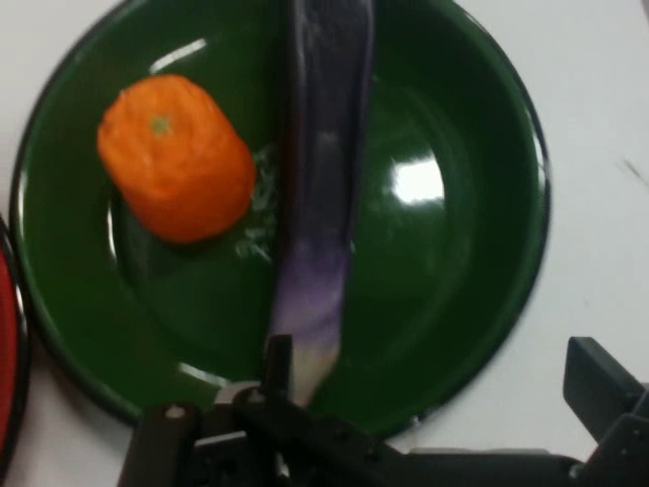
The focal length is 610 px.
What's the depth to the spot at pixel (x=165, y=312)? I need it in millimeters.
It's roughly 266 mm from the lens.

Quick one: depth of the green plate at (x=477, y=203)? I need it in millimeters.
Around 272 mm.

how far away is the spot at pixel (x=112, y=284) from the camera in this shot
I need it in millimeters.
It's roughly 264 mm from the lens.

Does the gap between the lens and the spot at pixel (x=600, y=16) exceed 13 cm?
yes

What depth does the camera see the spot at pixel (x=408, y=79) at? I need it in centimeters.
Depth: 28.6 cm.

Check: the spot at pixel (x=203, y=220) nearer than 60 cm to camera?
yes

